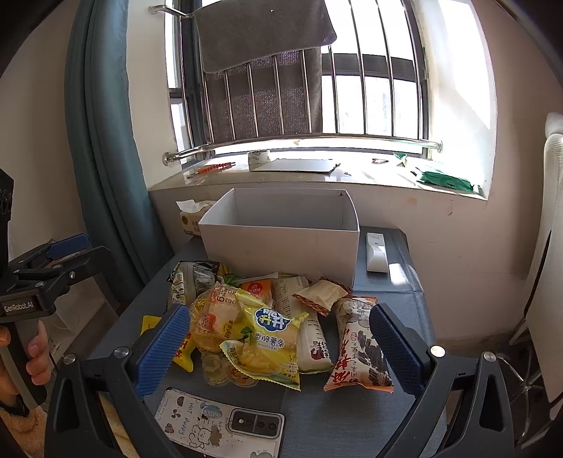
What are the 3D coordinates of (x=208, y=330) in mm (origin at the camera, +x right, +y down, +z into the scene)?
(-90, 115, 255)

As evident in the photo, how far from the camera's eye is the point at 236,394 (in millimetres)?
220

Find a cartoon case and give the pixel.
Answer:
(218, 426)

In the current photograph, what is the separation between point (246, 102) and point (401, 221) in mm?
853

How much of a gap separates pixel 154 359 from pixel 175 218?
781mm

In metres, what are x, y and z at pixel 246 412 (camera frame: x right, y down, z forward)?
(-0.038, 0.200, 0.193)

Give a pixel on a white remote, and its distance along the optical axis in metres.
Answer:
(376,252), 0.415 metres

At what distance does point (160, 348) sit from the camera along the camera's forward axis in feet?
0.236

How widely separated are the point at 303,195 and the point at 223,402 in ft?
1.476

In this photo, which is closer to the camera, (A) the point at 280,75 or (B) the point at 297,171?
(B) the point at 297,171

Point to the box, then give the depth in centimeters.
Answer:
(281, 242), 35.1 centimeters

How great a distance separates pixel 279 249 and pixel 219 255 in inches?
4.90

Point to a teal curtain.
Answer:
[102,140]

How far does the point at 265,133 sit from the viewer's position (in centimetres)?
94.7

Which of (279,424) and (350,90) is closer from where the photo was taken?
(279,424)

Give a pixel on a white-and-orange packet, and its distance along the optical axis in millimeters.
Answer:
(358, 348), 223 millimeters

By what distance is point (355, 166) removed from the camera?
0.699 meters

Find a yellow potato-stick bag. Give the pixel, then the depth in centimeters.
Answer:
[271,338], 21.9 centimeters

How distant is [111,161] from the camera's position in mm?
520

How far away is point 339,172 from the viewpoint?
2.051ft

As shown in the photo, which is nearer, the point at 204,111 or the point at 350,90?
the point at 350,90

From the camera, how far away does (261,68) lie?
759 mm

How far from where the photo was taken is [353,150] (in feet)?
3.155
